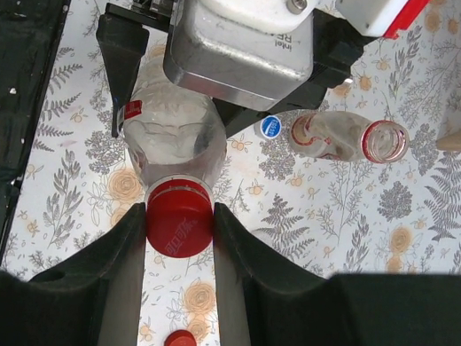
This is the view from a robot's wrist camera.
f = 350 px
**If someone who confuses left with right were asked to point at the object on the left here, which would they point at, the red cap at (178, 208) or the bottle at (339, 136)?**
The bottle.

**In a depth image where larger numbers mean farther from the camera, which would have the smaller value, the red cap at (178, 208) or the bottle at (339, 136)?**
The red cap.

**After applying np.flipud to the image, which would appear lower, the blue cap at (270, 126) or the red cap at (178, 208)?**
The blue cap.

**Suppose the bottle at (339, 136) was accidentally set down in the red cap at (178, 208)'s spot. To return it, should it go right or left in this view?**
Right.

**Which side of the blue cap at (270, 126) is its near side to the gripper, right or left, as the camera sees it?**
Left.

